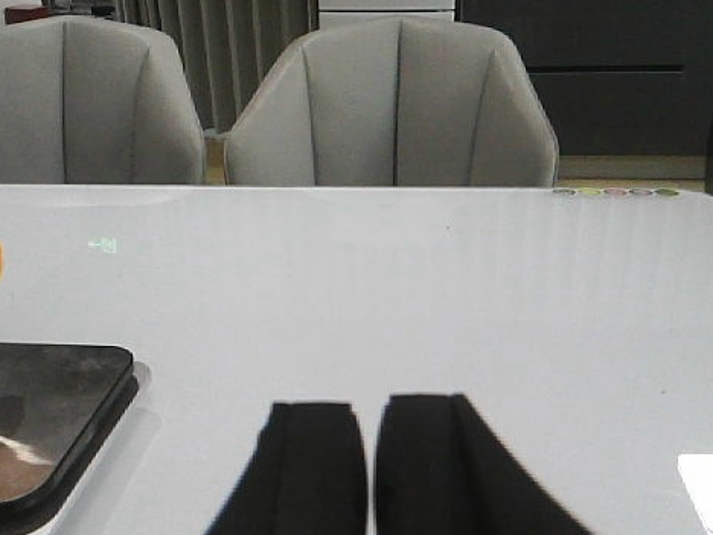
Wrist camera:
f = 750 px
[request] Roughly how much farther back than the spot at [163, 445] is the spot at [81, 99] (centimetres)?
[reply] 75.1
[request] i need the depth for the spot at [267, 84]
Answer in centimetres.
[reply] 113.2
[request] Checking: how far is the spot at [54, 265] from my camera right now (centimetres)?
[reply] 68.8
